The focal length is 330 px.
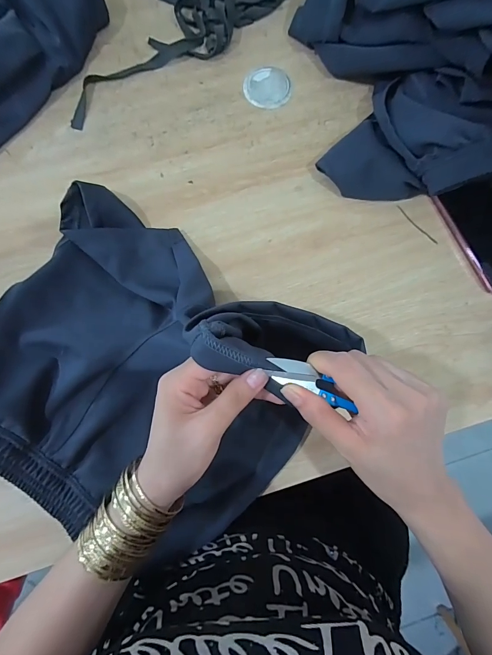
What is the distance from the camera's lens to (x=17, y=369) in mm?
351

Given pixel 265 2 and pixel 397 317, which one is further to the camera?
pixel 265 2

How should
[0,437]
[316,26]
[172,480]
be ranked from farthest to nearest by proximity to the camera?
1. [316,26]
2. [0,437]
3. [172,480]

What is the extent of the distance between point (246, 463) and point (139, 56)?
1.822 ft

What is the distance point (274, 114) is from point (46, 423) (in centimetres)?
47.7

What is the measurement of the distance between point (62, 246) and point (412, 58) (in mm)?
478

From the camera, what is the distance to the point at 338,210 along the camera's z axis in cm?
42.4

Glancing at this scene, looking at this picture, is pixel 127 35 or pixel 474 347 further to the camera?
pixel 127 35

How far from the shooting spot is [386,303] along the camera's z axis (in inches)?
15.76

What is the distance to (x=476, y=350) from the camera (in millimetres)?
388

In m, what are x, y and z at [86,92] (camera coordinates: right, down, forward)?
(-0.216, -0.319, 0.447)

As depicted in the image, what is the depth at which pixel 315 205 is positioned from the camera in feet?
1.395

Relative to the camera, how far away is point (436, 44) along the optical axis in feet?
1.234

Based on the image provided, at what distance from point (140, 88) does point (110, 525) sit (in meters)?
0.518

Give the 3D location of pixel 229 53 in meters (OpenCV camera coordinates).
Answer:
(-0.023, -0.386, 0.464)

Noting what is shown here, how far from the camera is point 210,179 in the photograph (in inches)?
16.81

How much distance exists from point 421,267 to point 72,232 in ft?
1.392

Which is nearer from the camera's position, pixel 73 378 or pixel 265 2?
pixel 73 378

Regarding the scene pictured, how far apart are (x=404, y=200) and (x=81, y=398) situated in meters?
0.456

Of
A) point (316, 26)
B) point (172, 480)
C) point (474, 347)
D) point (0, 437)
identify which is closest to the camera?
point (172, 480)

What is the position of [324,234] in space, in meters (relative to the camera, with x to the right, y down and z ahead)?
(0.099, -0.117, 0.417)

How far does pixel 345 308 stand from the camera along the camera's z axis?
398 millimetres

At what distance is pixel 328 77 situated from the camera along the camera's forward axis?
458mm
